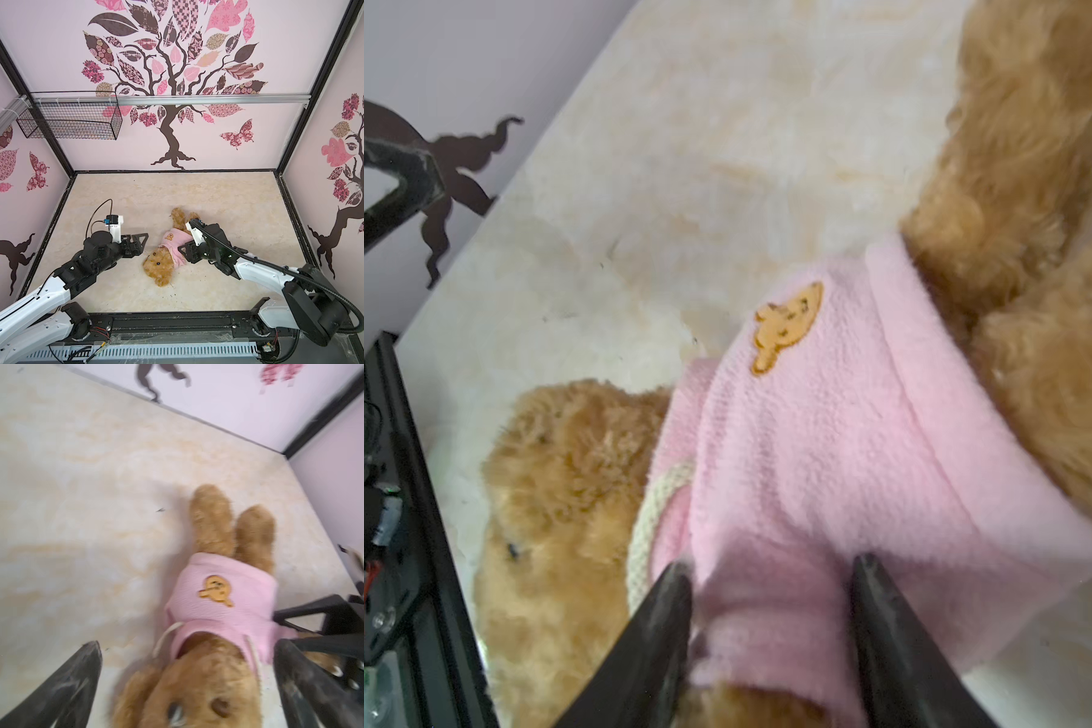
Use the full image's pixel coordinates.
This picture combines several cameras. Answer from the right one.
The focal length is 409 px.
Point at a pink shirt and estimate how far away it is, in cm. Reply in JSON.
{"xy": [834, 441], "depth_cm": 9.8}
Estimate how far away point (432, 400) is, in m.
0.410
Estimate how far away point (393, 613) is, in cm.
29.4
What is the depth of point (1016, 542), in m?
0.081
